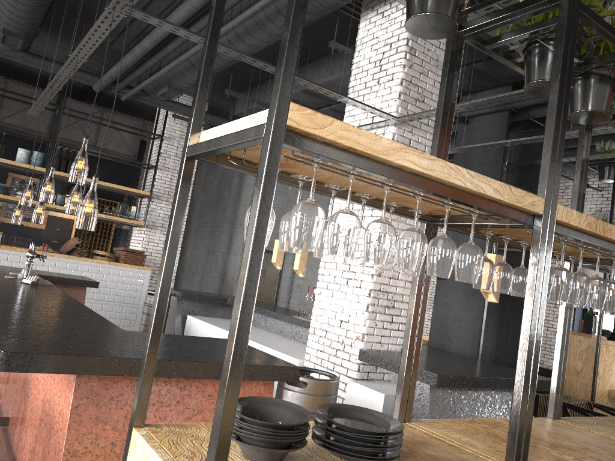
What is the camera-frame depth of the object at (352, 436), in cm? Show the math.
Edge pixels: (312, 430), (402, 440)
Physical span parallel to the image plane ~ 30.7 cm
Apparent span = sqrt((402 - 312)**2 + (440 - 430)**2) = 91 px
Focal length ~ 530 px
Distance from the camera = focal length * physical span / apparent span = 530 * 30.7 / 91 = 178.8 cm
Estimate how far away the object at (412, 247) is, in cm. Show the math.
Edge pixels: (414, 225), (408, 274)
Physical span parallel to the image plane ~ 20.4 cm
Apparent span = sqrt((414 - 408)**2 + (274 - 225)**2) = 49 px
Distance from the camera = focal length * physical span / apparent span = 530 * 20.4 / 49 = 220.7 cm
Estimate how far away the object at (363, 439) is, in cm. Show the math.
Edge pixels: (312, 432), (402, 441)
Physical span parallel to the image plane ~ 30.8 cm
Apparent span = sqrt((402 - 312)**2 + (441 - 432)**2) = 90 px
Distance from the camera = focal length * physical span / apparent span = 530 * 30.8 / 90 = 181.4 cm
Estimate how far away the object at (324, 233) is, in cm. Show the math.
Edge pixels: (335, 184), (313, 257)
Physical span parallel to the image plane ~ 27.7 cm
Apparent span = sqrt((335 - 313)**2 + (257 - 184)**2) = 76 px
Distance from the camera = focal length * physical span / apparent span = 530 * 27.7 / 76 = 193.2 cm
